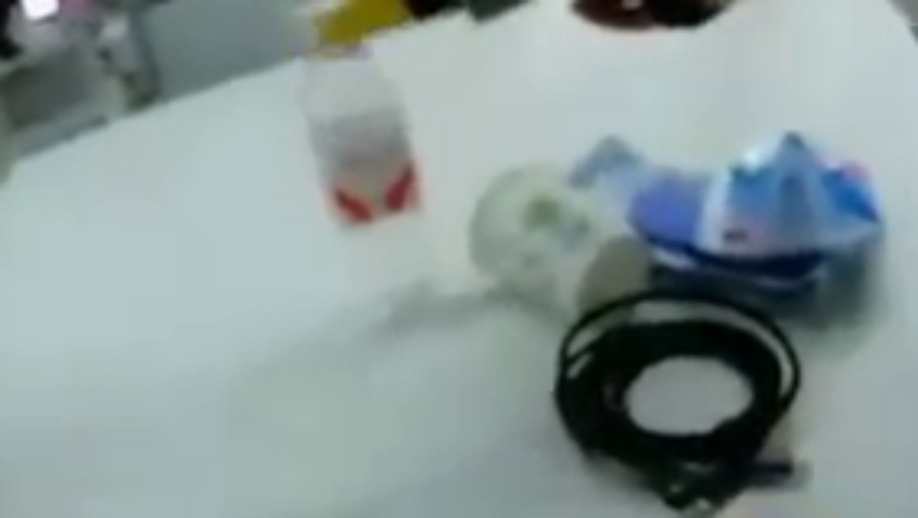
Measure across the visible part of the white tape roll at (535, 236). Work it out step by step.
Real size ~ 6.6 cm
Edges: (523, 301), (594, 195)
Apparent size = sqrt((594 - 523)**2 + (301 - 195)**2) = 128 px
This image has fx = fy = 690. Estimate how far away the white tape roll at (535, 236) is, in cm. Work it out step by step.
Depth = focal length * real size / apparent size = 690 * 6.6 / 128 = 35.6 cm
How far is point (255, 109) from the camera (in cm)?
92.2
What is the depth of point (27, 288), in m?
0.56
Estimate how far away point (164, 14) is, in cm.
139.5
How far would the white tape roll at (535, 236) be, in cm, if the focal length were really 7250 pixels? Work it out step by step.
Depth = focal length * real size / apparent size = 7250 * 6.6 / 128 = 373.8 cm
